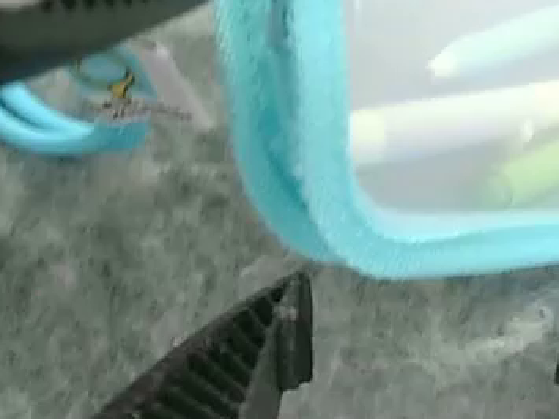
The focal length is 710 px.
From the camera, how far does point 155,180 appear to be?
0.195 meters

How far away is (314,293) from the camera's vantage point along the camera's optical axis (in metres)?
0.194

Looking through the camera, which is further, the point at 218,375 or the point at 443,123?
the point at 443,123

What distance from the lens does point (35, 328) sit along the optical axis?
0.593 ft

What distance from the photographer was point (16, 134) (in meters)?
0.182

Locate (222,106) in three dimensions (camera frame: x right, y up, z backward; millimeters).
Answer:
(-16, 29, -204)

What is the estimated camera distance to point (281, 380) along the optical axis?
123 mm

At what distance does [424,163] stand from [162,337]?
0.278ft

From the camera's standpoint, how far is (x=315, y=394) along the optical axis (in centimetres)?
18.8

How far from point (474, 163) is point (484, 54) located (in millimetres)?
35

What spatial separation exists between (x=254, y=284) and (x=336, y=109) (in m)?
0.063

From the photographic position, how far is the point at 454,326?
0.652ft

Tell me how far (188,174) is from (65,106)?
36mm

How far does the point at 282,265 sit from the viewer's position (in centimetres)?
19.5

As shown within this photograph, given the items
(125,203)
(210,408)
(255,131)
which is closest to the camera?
(210,408)

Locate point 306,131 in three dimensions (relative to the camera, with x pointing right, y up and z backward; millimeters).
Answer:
(5, 16, -147)

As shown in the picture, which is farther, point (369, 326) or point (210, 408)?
point (369, 326)

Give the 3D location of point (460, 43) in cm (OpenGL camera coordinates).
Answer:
(5.4, 5.0, -20.8)

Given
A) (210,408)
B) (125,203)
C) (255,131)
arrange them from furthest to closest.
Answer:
(125,203) > (255,131) > (210,408)

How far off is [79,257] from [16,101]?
4.1 cm

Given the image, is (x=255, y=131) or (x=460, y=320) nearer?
(x=255, y=131)

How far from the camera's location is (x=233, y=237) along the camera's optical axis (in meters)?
0.194

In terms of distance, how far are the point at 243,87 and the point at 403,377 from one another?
0.297 ft
